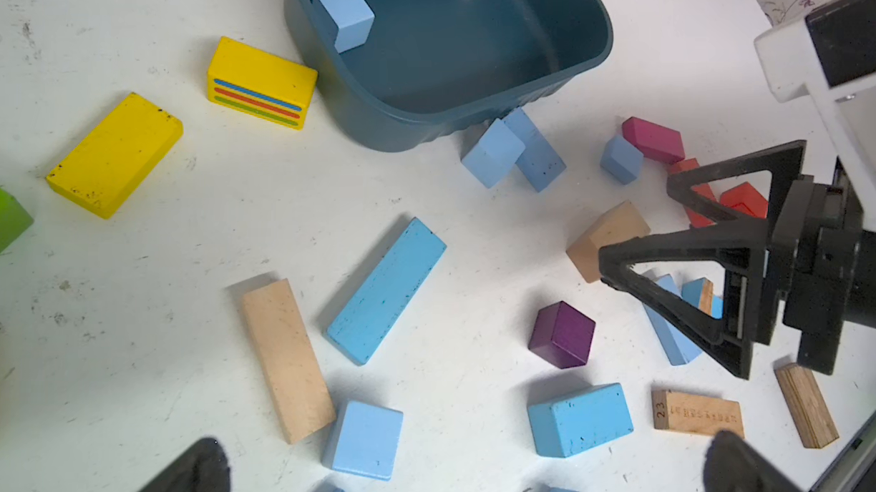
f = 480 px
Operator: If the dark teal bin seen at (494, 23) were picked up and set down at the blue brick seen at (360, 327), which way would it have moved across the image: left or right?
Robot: Left
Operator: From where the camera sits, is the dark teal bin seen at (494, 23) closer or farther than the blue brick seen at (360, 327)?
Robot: Farther
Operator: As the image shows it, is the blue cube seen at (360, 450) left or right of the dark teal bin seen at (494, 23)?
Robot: Left
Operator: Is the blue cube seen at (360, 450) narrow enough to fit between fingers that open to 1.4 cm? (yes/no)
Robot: No
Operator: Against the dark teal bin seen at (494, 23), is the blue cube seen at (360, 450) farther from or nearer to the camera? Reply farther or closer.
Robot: Closer
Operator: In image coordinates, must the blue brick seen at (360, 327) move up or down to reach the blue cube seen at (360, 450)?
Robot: Down
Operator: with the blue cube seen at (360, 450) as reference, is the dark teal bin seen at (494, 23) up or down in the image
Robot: Up
